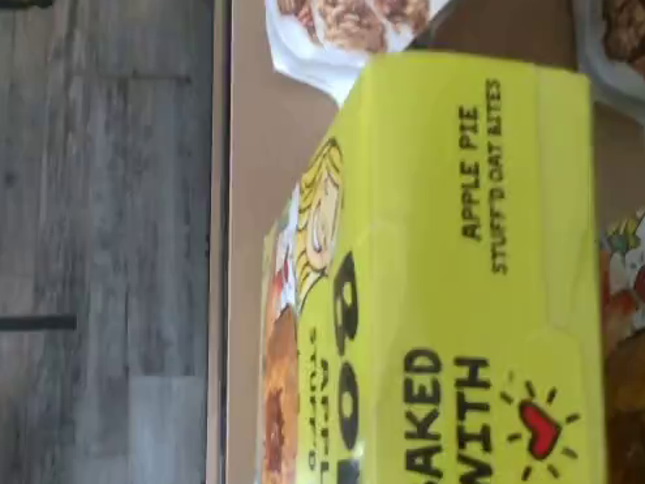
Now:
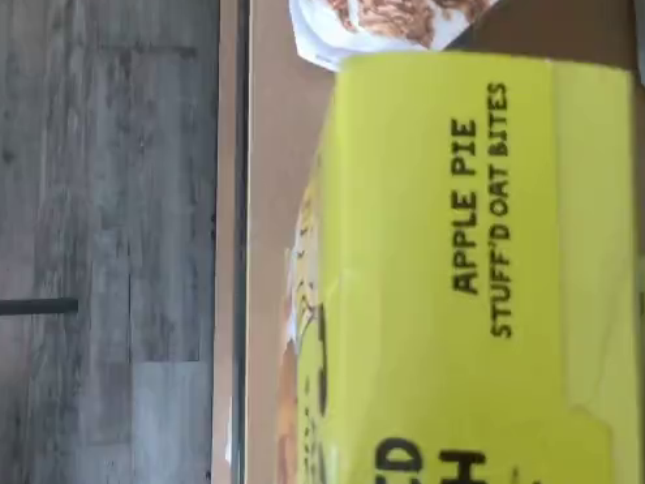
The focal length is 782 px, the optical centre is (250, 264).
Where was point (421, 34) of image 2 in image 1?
[377, 47]
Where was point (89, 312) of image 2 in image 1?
[87, 328]
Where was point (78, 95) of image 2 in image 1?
[78, 121]
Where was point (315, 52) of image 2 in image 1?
[289, 65]
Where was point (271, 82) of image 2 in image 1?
[251, 92]
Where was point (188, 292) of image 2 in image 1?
[183, 309]
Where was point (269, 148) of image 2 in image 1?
[249, 148]
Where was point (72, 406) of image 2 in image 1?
[70, 420]
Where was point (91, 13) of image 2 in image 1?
[90, 43]
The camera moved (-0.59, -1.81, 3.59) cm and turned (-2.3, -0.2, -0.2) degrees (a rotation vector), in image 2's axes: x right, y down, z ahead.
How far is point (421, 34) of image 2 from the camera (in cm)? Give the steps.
Match in image 1: (377, 47)
Lens distortion: small
Without the rotation = (377, 47) rotated by (2.3, 0.2, 0.2) degrees = (382, 13)
Disparity in x = 382 − 421 = -39 px
Pixels from centre = 382 − 250 = 132 px
Depth = (focal length × move right − pixels from centre × move ahead) / disparity = (782 × (-0.59) − 132 × 3.59) / (-39) = (-461.38 − 473.88) / (-39) = -935.26 / (-39) = 24.0 cm
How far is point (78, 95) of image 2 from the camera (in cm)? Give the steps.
Match in image 1: (78, 121)
Lens distortion: small
Without the rotation = (78, 121) rotated by (2.3, 0.2, 0.2) degrees = (80, 88)
Disparity in y = 88 − 95 = -7 px, too small to triangulate
Depth ≈ 104.1 cm
